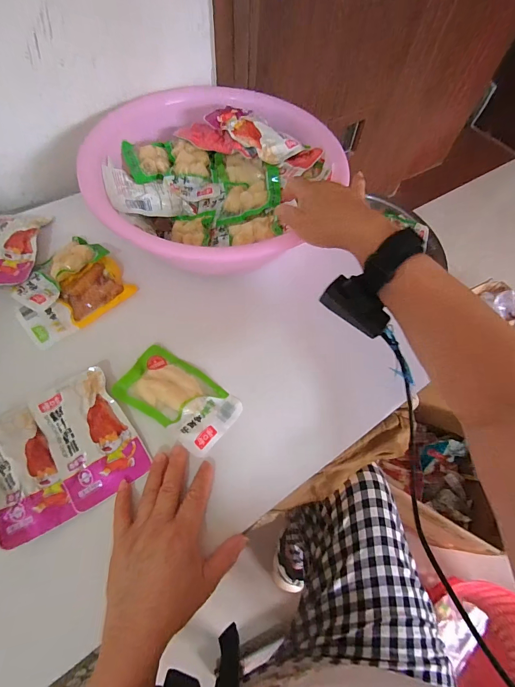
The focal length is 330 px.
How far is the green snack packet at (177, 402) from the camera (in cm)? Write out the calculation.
Edges: (133, 365), (226, 431)
Actual size ≈ 13.2 cm
Size in the image = √((226 − 133)² + (431 − 365)²) = 114 px
Depth = focal length × actual size / size in the image = 330 × 13.2 / 114 = 38.2 cm
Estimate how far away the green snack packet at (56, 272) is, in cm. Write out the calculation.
Edges: (22, 305), (96, 244)
Actual size ≈ 12.6 cm
Size in the image = √((96 − 22)² + (305 − 244)²) = 96 px
Depth = focal length × actual size / size in the image = 330 × 12.6 / 96 = 43.3 cm
